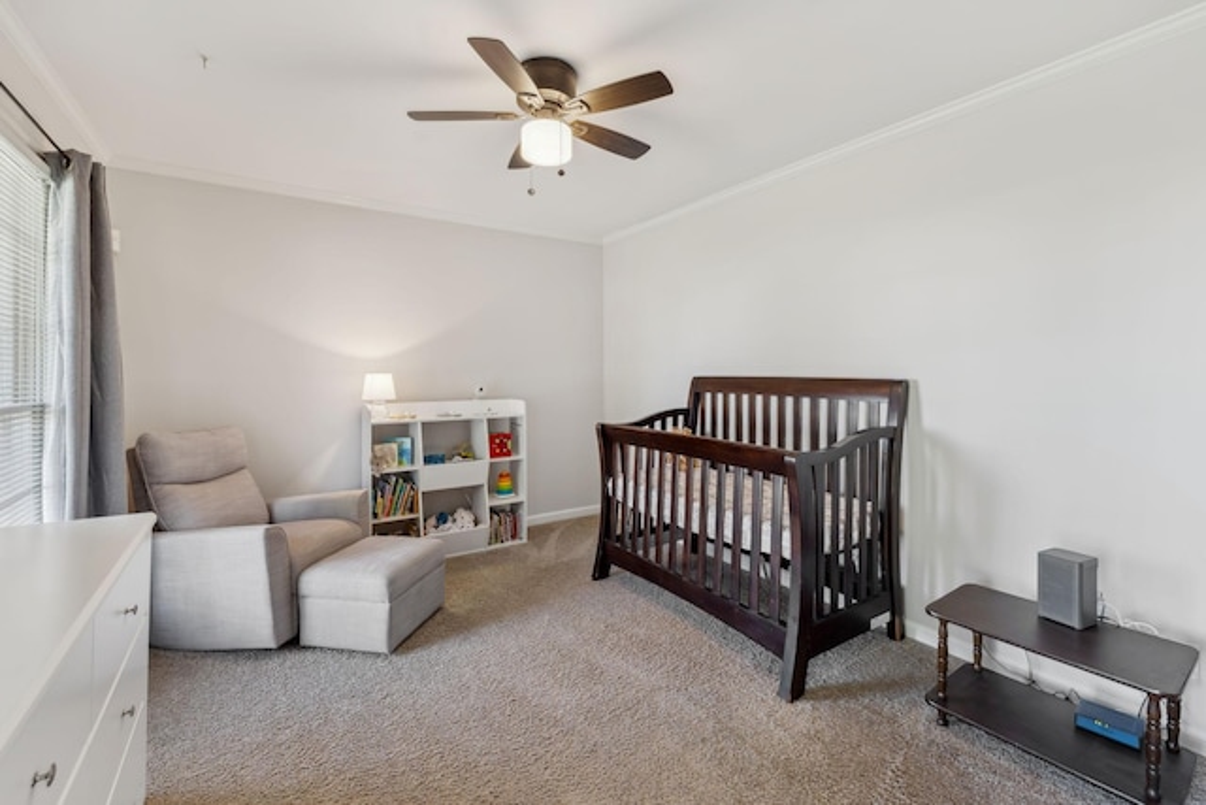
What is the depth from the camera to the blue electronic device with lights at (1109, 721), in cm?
168.9
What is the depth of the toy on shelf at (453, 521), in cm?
372.3
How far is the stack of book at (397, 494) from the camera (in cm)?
349.4
